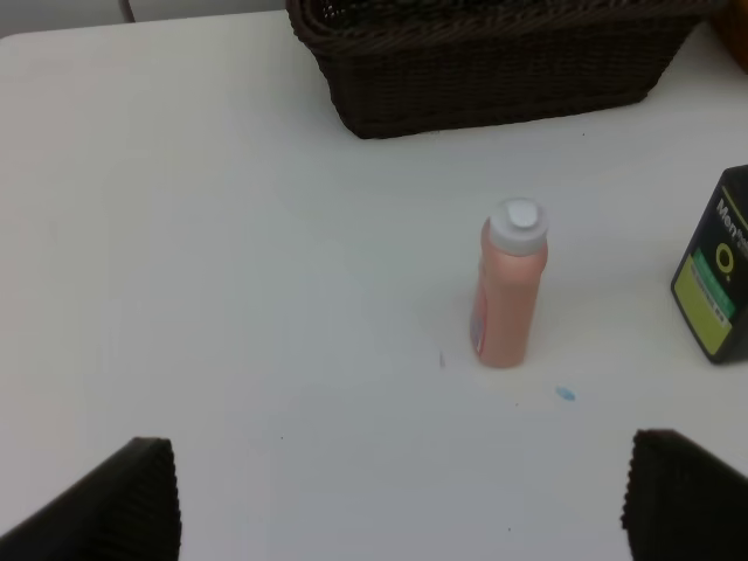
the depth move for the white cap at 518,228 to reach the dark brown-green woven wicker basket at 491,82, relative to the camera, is farther
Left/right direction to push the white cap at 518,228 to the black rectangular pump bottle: right.
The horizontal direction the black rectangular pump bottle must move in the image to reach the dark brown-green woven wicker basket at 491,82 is left.
